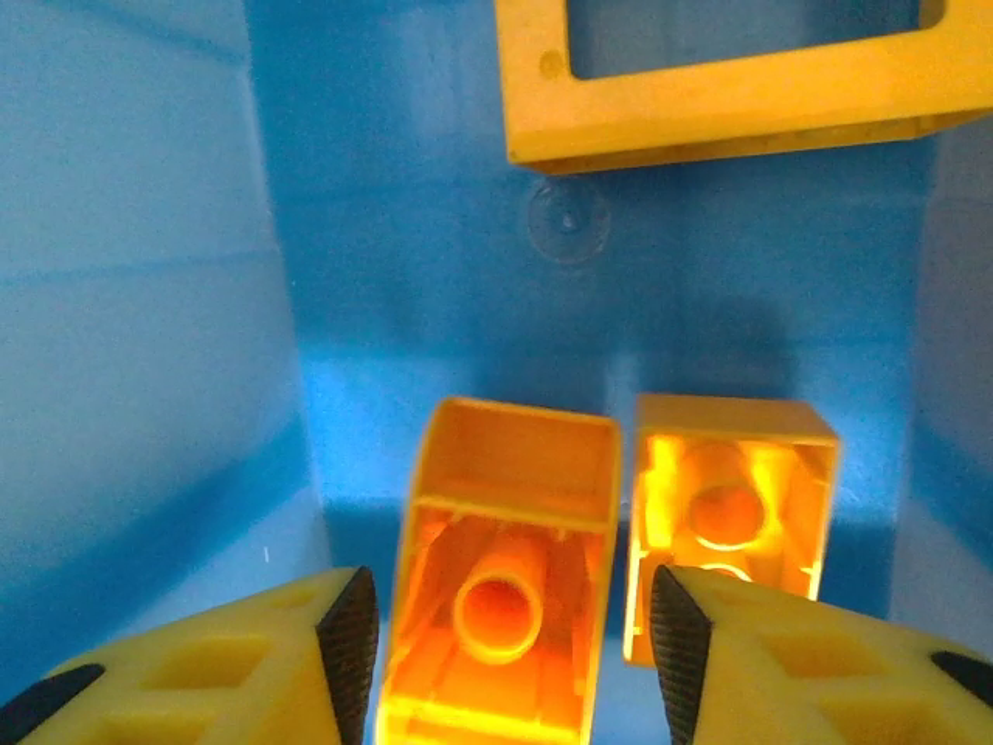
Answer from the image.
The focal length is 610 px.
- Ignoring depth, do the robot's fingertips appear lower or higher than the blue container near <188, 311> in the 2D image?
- lower
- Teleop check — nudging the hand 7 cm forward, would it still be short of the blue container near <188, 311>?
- no
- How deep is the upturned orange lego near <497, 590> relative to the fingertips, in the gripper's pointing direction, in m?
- 0.006 m
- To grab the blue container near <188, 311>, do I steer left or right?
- left
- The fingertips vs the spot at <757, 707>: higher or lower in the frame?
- higher
